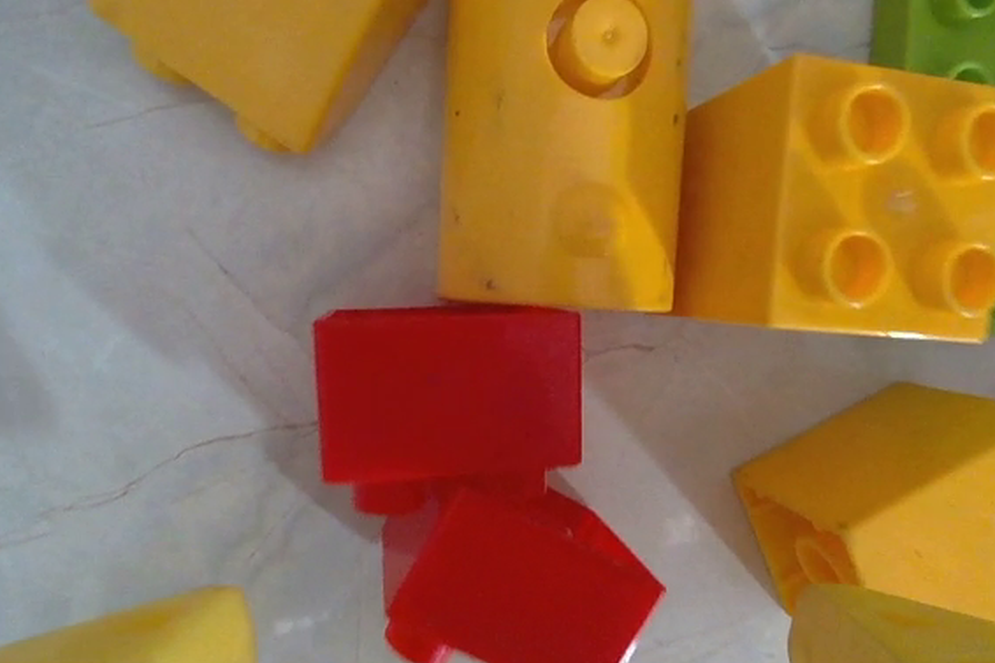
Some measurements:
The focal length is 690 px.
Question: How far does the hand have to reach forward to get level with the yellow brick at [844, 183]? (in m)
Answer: About 0.013 metres

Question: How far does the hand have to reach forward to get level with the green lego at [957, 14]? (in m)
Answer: About 0.054 metres

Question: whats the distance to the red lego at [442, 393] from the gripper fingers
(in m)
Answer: About 0.035 metres

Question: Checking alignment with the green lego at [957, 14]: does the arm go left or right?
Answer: Right

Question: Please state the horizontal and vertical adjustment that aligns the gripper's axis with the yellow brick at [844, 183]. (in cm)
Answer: Right by 3.8 centimetres; up by 5.6 centimetres

